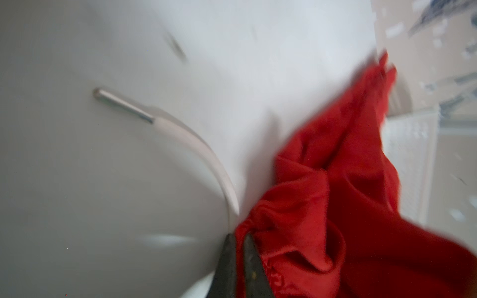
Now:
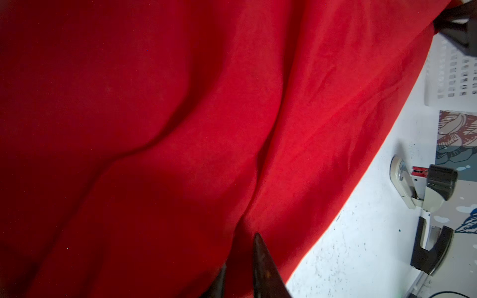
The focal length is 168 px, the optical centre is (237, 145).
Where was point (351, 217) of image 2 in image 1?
out of view
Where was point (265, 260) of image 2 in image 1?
on the gripper
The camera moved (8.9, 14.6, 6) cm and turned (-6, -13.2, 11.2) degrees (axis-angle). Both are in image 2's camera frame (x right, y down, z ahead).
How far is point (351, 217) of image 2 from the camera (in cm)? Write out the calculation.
Match in image 1: out of view, so can't triangulate
Estimated depth ≈ 24.2 cm
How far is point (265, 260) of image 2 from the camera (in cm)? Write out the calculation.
Match in image 1: it moves with the camera, so can't triangulate
Estimated depth ≈ 7.3 cm
